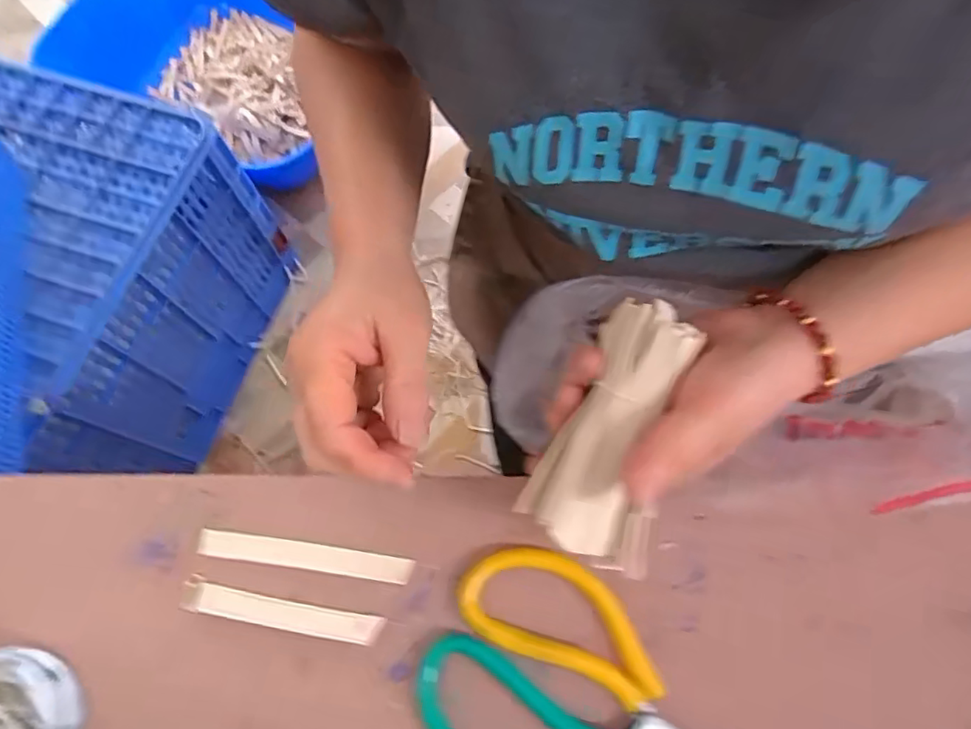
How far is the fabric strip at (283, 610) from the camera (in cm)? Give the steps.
Edge pixels: (186, 591), (377, 634)
True span ≈ 9.9 cm
Span in pixels = √((377 − 186)² + (634 − 591)²) = 196 px
Focal length ≈ 590 px
Distance from the camera = focal length × true span / span in pixels = 590 × 9.9 / 196 = 29.8 cm
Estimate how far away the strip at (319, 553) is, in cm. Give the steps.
Edge pixels: (199, 541), (411, 571)
True span ≈ 11.4 cm
Span in pixels = √((411 − 199)² + (571 − 541)²) = 214 px
Distance from the camera = focal length × true span / span in pixels = 590 × 11.4 / 214 = 31.4 cm
